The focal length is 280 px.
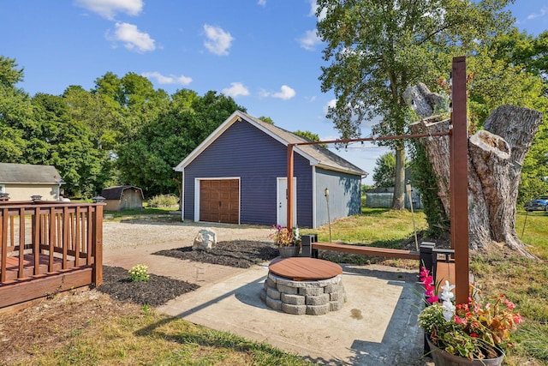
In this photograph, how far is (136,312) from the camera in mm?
3609

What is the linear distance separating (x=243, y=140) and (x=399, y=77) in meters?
10.7

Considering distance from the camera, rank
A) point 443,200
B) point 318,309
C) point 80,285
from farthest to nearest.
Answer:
1. point 443,200
2. point 80,285
3. point 318,309

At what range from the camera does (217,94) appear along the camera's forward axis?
20.4 meters

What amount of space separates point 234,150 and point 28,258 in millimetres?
10128

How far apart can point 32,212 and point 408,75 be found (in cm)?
1789

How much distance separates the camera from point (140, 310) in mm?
3654

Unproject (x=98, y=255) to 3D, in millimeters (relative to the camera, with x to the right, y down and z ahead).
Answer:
(-2753, 1125, 4445)

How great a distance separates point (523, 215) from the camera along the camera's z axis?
677 inches

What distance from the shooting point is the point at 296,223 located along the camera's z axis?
1255 centimetres

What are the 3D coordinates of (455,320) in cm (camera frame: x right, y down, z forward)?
(138, 104, 216)

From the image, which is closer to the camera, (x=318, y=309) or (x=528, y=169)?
(x=318, y=309)

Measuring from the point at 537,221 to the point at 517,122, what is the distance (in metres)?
10.7

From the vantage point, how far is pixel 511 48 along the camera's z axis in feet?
73.8

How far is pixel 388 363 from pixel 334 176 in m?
12.1

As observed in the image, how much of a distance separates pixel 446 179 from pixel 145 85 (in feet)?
152

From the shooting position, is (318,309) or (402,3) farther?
(402,3)

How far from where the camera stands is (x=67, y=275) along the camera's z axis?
4164 mm

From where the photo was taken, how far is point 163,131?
61.9 feet

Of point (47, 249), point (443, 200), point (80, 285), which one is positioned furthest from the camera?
point (443, 200)

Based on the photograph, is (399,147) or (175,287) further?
(399,147)

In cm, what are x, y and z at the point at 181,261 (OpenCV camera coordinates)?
(-203, 174, 626)

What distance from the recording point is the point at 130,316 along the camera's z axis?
3.47 meters
